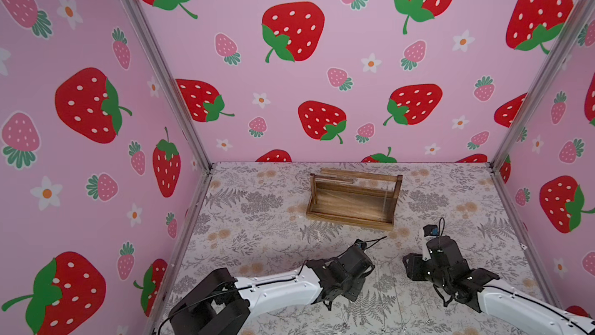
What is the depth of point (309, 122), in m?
1.130
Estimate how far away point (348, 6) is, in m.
0.838
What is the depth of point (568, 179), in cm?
89.0
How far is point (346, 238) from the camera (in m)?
1.025
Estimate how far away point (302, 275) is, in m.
0.589
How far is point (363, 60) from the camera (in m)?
0.952
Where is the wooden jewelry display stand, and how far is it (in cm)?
(338, 195), 113.6 cm
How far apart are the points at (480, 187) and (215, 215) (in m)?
0.994
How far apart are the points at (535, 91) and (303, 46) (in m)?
0.766
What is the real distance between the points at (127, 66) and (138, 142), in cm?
20.1
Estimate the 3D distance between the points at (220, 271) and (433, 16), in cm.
85.7
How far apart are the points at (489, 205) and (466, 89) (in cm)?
42.2
